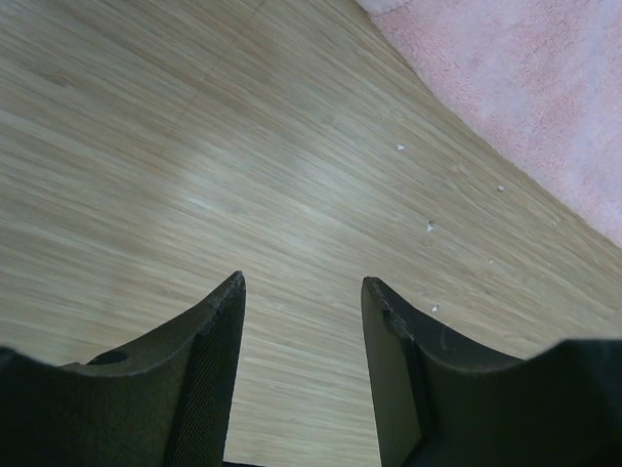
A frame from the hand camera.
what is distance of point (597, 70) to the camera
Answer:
226 mm
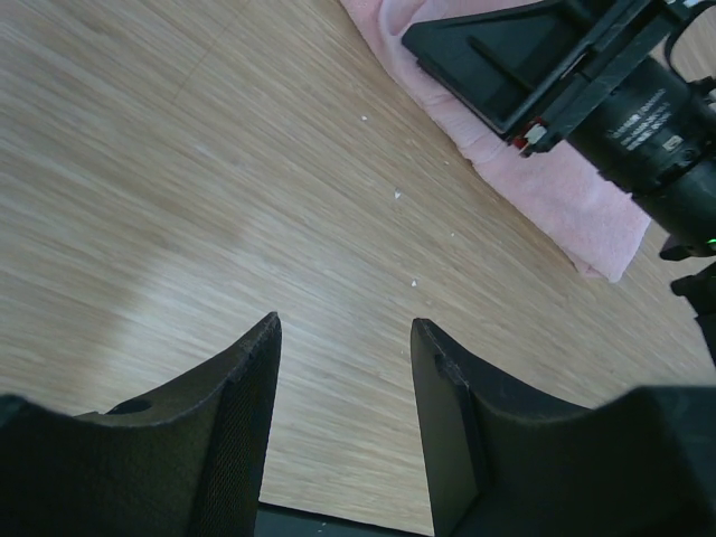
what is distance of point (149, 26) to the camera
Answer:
251 mm
